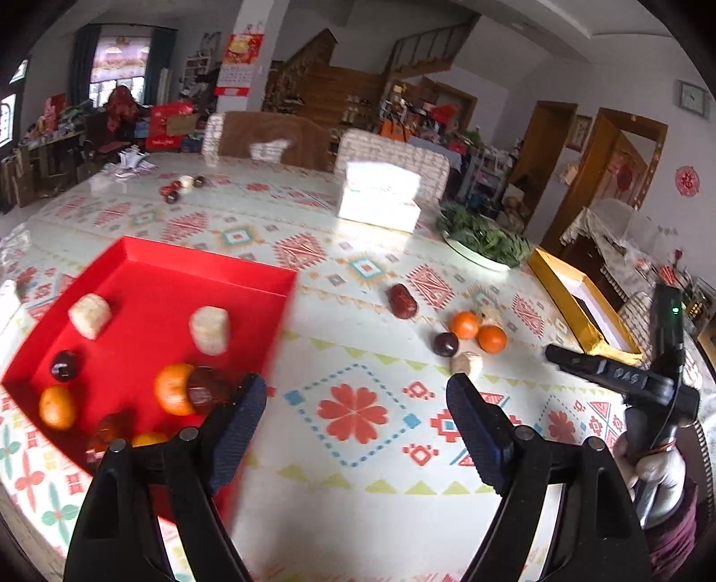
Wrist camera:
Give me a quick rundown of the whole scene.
A patterned dining table holds an open red box with small round food items in it, and more of them sit loose on the tabletop. There's also a white box, a plate of green leaves and a yellow-edged box, with a second gripper held by a gloved hand on the right. Behind the table are chairs, a wooden staircase, doorways and a cluttered room.
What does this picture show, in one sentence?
A wide-angle view from a gripper over a patterned dining table in a home, with small fruit-like items both in an open box and loose on the table.
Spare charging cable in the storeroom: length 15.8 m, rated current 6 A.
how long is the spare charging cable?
15.8 m
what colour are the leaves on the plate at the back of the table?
Dark green
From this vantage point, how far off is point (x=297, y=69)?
The distance between the lens and point (x=297, y=69) is 107.9 inches.
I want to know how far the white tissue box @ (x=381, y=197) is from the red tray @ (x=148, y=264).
Taking depth into account, the white tissue box @ (x=381, y=197) and the red tray @ (x=148, y=264) are 14.5 inches apart.
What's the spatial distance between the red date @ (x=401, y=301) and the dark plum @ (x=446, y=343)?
Straight-line distance, the red date @ (x=401, y=301) to the dark plum @ (x=446, y=343): 2.6 inches.
